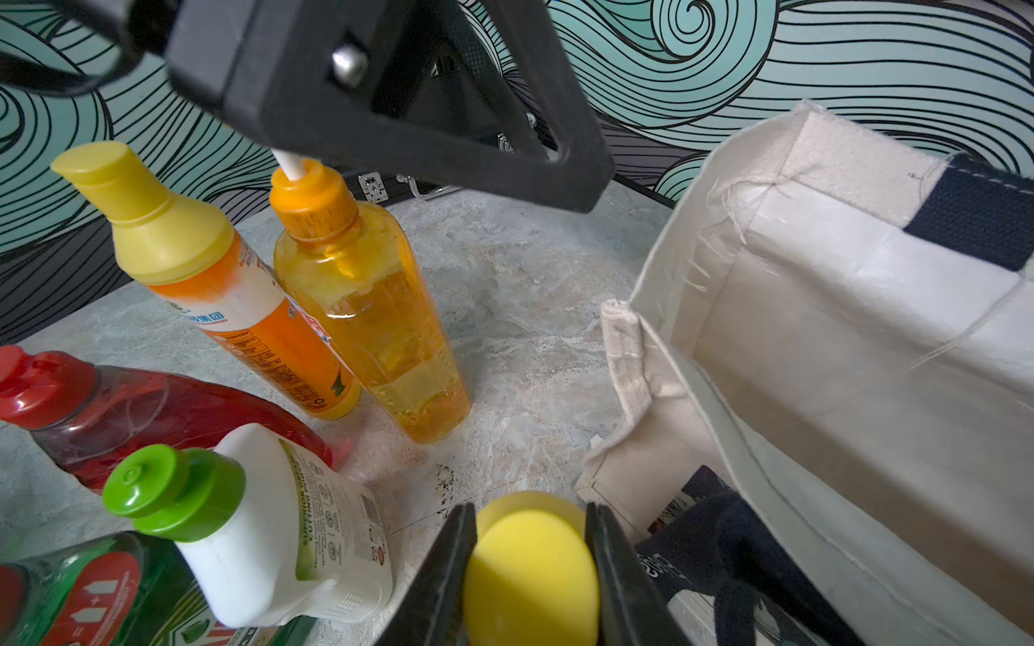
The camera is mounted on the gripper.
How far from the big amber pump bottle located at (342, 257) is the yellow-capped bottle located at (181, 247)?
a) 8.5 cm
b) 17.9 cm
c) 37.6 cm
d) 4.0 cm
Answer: a)
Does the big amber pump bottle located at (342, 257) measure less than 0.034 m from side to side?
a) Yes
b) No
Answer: b)
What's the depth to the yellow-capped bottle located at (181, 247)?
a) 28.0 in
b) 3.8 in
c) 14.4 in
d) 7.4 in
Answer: d)
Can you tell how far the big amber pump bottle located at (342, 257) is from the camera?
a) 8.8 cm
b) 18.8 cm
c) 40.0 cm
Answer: b)
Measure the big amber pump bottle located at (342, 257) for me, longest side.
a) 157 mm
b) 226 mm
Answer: b)
